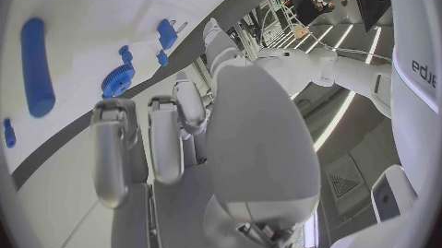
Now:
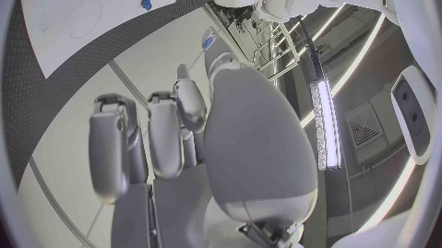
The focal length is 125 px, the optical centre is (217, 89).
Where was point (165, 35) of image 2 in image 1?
hidden
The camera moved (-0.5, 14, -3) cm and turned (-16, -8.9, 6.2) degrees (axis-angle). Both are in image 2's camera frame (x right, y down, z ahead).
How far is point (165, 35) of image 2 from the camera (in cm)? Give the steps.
In image 1: hidden, so can't triangulate
Depth by eye ≈ 110.9 cm
